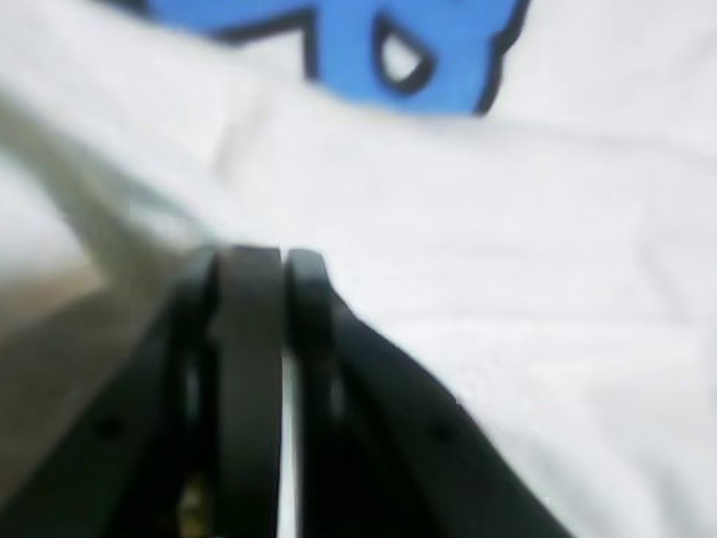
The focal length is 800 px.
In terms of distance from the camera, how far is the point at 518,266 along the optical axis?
172mm

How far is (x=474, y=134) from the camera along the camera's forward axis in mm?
166

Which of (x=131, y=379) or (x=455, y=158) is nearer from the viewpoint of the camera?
(x=131, y=379)

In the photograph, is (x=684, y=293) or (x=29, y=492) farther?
(x=684, y=293)

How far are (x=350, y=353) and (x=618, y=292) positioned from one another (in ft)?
0.353

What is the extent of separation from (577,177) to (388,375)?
10.2cm

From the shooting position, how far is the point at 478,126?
0.167 meters

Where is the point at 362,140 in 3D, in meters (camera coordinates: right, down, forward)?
(0.000, -0.023, 0.151)

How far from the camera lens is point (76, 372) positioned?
127 mm

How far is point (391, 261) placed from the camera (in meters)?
0.157

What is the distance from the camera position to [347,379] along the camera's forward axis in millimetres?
93

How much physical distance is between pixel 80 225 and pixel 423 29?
3.00 inches

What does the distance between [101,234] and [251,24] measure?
0.148 ft

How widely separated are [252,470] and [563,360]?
0.109 m

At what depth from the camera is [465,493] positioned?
75 millimetres

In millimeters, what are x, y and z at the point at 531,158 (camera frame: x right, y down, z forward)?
(35, -22, 173)

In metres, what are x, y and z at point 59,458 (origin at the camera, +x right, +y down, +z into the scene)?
(-0.030, 0.019, 0.076)

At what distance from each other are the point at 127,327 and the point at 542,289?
9.0cm

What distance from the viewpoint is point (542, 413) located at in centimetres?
17.8

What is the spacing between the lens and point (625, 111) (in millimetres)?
190
